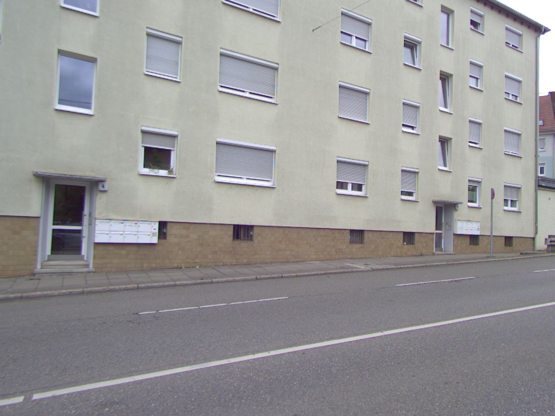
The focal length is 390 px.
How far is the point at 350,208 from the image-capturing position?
1546cm

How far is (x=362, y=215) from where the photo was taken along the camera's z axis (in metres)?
15.7

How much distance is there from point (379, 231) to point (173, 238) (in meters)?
8.56

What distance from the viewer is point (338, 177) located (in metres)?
15.4

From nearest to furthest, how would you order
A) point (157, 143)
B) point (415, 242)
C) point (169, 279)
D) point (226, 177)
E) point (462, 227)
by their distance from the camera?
point (169, 279) → point (157, 143) → point (226, 177) → point (415, 242) → point (462, 227)

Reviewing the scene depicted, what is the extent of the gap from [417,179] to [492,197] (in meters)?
5.60

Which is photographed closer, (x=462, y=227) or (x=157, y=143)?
(x=157, y=143)

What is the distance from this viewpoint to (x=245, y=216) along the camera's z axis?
13314 mm

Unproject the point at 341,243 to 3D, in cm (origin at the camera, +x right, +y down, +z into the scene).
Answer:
(255, 135, 1523)

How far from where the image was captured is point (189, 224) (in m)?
12.4

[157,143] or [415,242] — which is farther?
[415,242]

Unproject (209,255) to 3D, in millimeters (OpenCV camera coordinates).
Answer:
(-2207, 1505, 12755)

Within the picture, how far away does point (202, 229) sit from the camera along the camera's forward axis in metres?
12.7

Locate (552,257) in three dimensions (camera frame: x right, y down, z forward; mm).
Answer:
(11686, 2000, 16029)

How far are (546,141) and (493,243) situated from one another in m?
43.5

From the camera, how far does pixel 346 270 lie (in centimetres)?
1209

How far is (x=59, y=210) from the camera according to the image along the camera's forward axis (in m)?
11.2

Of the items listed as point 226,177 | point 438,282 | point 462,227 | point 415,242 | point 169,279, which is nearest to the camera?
point 438,282

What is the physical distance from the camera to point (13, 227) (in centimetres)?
1033

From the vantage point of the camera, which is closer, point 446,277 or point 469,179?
point 446,277

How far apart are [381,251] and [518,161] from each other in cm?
1097

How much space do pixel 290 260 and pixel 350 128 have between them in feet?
18.9

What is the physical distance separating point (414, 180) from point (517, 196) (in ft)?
26.3
